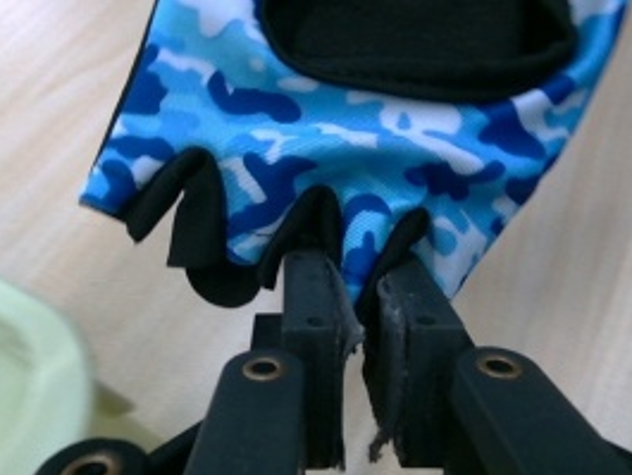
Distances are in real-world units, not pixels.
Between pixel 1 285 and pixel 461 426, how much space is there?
0.175 metres

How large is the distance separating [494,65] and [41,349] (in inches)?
6.19

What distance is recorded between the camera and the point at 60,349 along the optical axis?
165 mm

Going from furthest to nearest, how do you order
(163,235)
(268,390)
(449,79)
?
(163,235), (449,79), (268,390)

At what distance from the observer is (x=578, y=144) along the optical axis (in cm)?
18.6

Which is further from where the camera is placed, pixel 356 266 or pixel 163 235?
pixel 163 235

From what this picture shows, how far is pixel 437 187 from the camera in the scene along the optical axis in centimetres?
9.1

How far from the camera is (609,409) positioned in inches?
5.42

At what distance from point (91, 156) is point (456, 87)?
0.169 m

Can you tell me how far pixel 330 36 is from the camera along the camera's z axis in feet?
0.309

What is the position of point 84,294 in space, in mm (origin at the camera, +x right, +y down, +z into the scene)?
(-80, 20, 176)

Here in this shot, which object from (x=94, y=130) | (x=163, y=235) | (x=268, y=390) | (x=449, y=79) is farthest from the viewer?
(x=94, y=130)

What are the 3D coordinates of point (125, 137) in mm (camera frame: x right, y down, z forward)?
(-32, -17, 86)

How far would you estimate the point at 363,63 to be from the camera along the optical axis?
9.0cm

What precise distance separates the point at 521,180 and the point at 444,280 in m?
0.022

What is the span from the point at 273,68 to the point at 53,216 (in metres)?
0.147

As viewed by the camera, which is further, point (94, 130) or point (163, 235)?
point (94, 130)

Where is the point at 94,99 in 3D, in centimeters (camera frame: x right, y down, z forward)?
(-10.0, -6.2, 23.1)

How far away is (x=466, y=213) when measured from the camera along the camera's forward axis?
93 millimetres

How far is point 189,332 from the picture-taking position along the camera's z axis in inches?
6.45

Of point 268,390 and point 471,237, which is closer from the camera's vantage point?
point 268,390

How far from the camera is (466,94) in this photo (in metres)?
0.088

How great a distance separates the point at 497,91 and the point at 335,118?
2.7 centimetres
